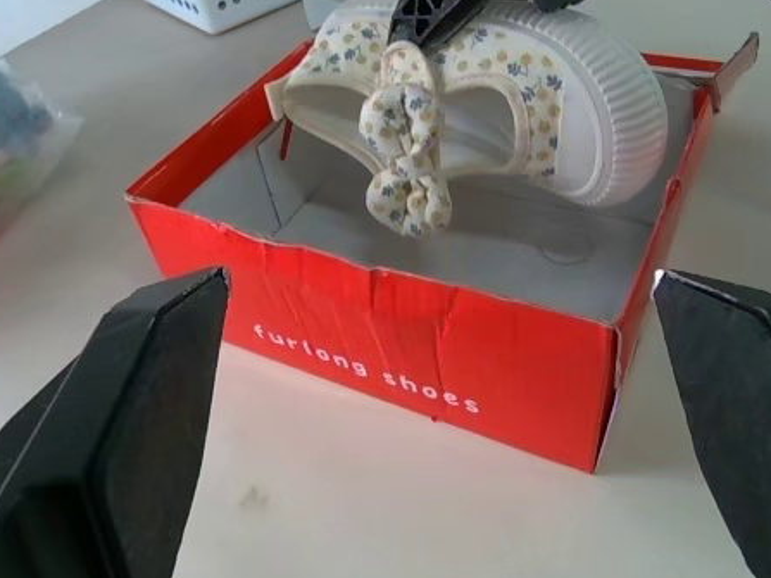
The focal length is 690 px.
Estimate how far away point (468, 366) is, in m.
0.229
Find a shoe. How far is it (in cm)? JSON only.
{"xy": [533, 94], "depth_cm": 24.8}
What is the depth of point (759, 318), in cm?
7.7
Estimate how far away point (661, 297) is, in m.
0.102
